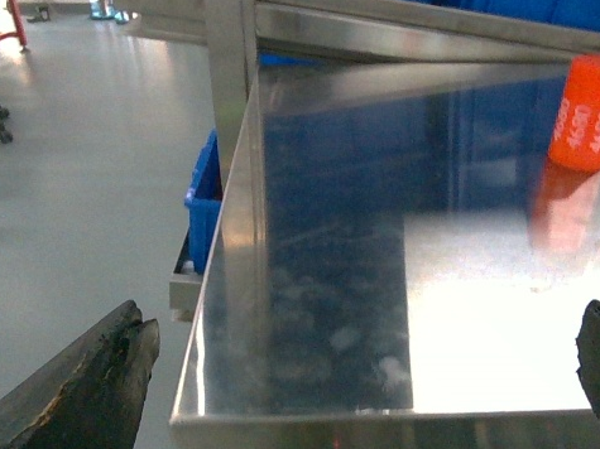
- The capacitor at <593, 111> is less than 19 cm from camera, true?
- No.
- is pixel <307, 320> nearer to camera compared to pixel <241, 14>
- Yes.
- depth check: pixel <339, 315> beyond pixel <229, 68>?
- No.
